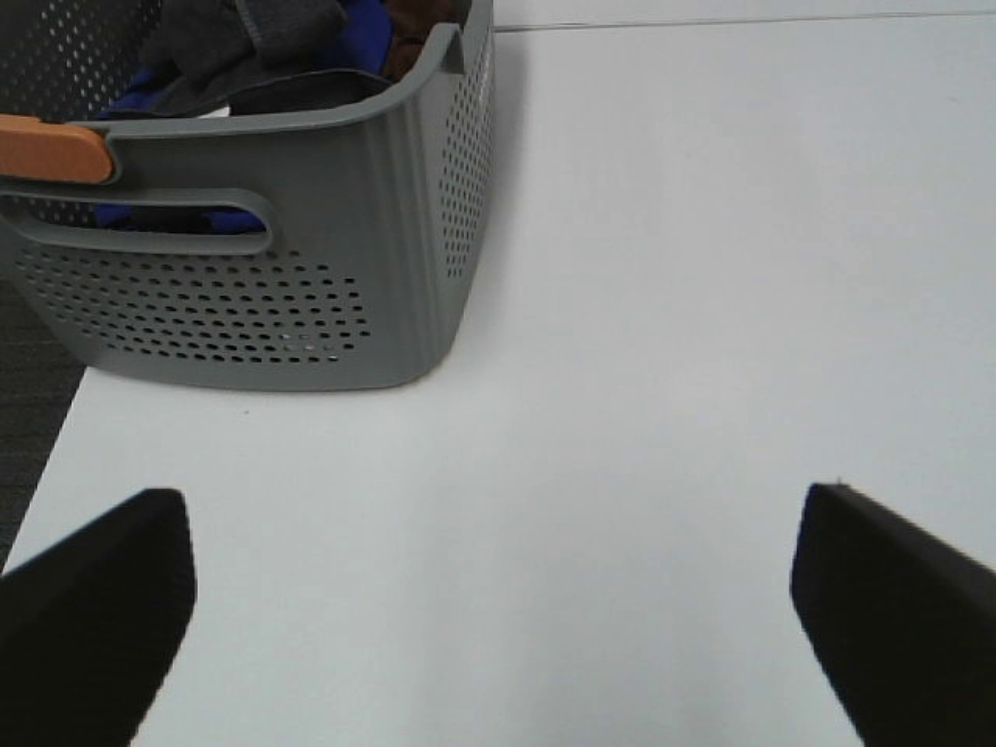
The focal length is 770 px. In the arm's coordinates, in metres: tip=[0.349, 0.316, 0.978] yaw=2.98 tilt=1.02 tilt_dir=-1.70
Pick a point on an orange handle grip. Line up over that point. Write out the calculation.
Orange handle grip: at (49, 148)
Where the gripper would land: below the image
Offset right in the image ≈ -0.171 m
Offset up in the image ≈ 0.191 m
Image right, in the arm's axes = (cos(yaw), sin(yaw)) = (cos(2.98), sin(2.98)) = (-0.987, 0.161)
Image up, in the arm's axes = (-sin(yaw), cos(yaw)) = (-0.161, -0.987)
Move = offset right × image right + offset up × image up = -0.171 × (-0.987, 0.161) + 0.191 × (-0.161, -0.987) = (0.138, -0.216) m
Goal = tip + move = (0.349, 0.316) + (0.138, -0.216) = (0.487, 0.100) m
Length of the move = √(0.138² + (-0.216)²) = 0.256 m
Lined up before moving (within 0.02 m)? 0.256 ≥ 0.02, so no
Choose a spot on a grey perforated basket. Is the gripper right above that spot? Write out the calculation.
Grey perforated basket: at (312, 265)
Where the gripper would land: below the image
Offset right in the image ≈ -0.088 m
Offset up in the image ≈ 0.195 m
Image right, in the arm's axes = (cos(yaw), sin(yaw)) = (cos(2.98), sin(2.98)) = (-0.987, 0.161)
Image up, in the arm's axes = (-sin(yaw), cos(yaw)) = (-0.161, -0.987)
Move = offset right × image right + offset up × image up = -0.088 × (-0.987, 0.161) + 0.195 × (-0.161, -0.987) = (0.055, -0.207) m
Goal = tip + move = (0.349, 0.316) + (0.055, -0.207) = (0.404, 0.109) m
Length of the move = √(0.055² + (-0.207)²) = 0.214 m
Lined up (within 0.02 m)? 0.214 ≥ 0.02, so no
